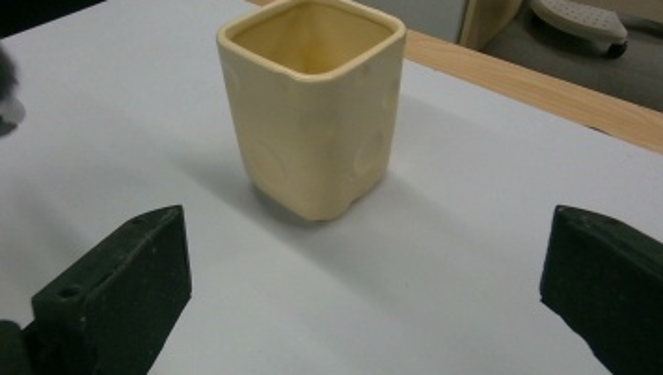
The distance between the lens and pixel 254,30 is 0.232 m.
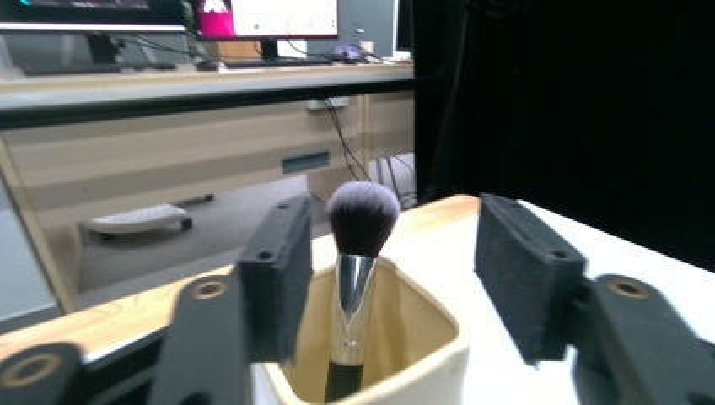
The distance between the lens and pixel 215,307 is 0.064 m.
